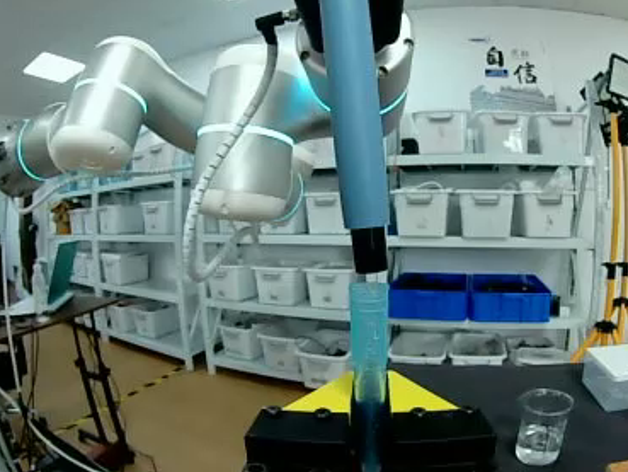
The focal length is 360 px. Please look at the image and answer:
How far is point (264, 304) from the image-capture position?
2147mm

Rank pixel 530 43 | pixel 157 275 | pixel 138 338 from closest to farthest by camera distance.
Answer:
pixel 530 43 < pixel 138 338 < pixel 157 275

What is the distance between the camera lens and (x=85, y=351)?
101.91 inches

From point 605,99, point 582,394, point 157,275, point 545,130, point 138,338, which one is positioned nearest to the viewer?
point 582,394

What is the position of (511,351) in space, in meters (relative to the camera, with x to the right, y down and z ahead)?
(1.106, 0.667, 1.748)

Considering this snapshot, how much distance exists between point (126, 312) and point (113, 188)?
41.86 inches

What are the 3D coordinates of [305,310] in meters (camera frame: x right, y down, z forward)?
(-0.055, 0.429, 2.049)

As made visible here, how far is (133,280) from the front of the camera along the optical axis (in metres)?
2.860

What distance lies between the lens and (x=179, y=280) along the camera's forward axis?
2361mm

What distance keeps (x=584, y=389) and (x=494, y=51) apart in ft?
7.613

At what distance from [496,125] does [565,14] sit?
136.9cm

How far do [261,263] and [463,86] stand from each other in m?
1.909

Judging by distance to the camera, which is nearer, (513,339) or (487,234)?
(487,234)

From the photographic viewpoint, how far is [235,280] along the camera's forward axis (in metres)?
2.183

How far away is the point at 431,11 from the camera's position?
215.1 centimetres

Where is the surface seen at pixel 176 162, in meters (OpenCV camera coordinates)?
(-1.029, -0.533, 2.484)

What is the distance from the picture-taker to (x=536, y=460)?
299mm

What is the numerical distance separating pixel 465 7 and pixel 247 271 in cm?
239.4

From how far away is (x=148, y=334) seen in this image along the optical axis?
2660mm

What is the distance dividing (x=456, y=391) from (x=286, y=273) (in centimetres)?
157.2

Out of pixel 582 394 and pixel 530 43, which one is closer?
pixel 582 394

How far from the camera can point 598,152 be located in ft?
4.590

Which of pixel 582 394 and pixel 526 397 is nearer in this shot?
pixel 526 397
